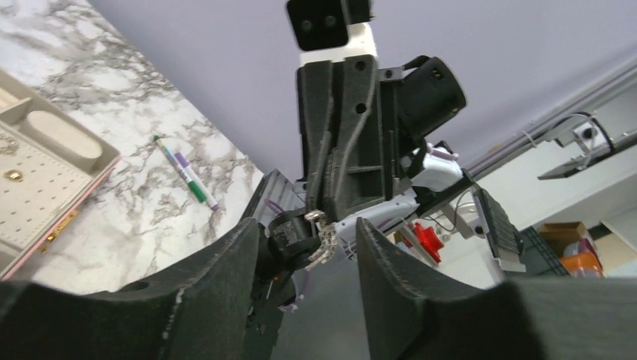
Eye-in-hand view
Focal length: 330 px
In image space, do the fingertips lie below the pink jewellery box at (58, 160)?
Yes.
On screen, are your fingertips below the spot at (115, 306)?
No.
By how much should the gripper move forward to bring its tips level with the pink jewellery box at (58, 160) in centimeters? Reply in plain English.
Around 15.0 cm to go.
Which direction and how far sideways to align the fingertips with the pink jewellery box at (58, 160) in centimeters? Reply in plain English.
26.0 cm to the left or so.
